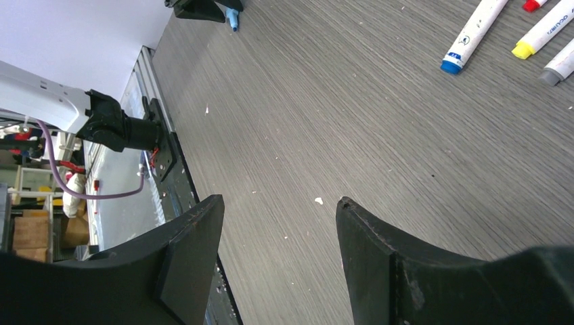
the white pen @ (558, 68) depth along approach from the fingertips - 3 inches
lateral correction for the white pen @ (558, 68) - Right
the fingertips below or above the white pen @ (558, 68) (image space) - Below
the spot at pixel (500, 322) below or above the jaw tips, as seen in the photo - Below
